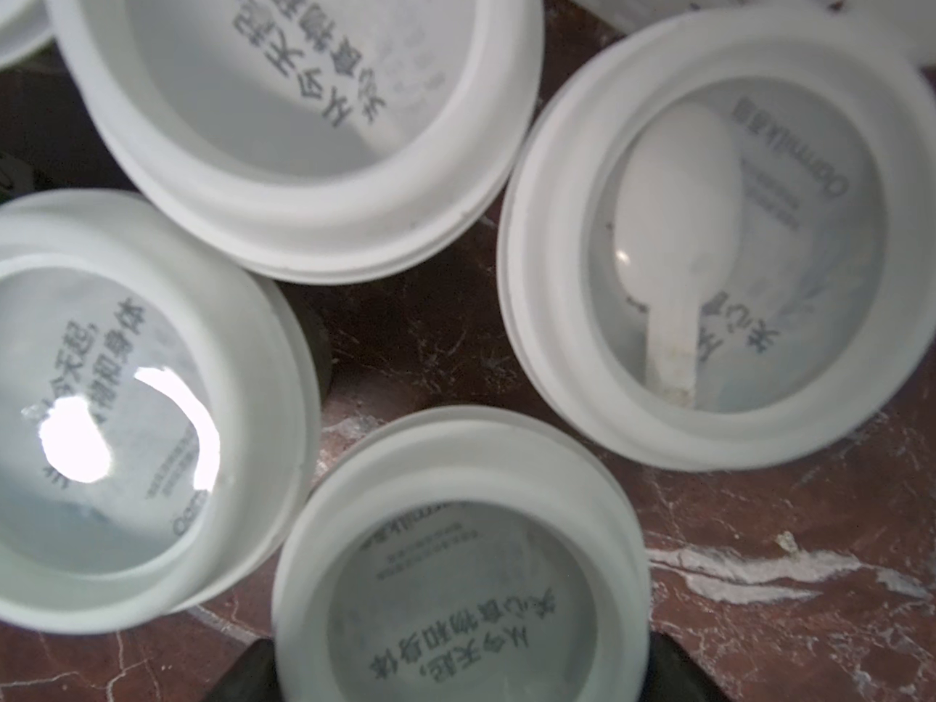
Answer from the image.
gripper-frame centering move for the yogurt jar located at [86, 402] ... 7.0 cm left, 4.4 cm up.
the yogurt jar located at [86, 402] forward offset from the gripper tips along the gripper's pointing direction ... 1.5 cm.
